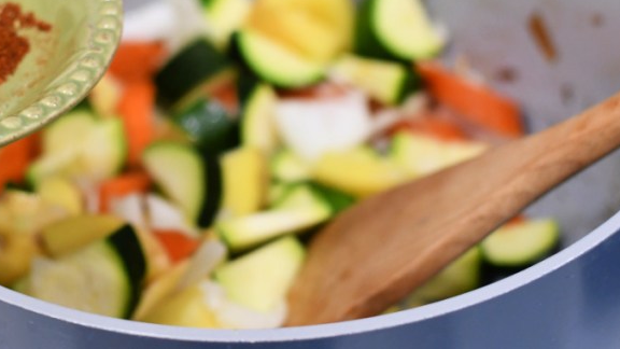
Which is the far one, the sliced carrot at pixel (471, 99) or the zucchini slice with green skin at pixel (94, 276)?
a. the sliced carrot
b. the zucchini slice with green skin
a.

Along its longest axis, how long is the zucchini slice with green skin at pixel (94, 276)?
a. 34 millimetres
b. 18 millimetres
a.

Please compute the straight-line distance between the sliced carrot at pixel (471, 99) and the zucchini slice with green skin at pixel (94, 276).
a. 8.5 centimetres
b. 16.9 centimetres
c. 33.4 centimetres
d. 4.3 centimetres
b.

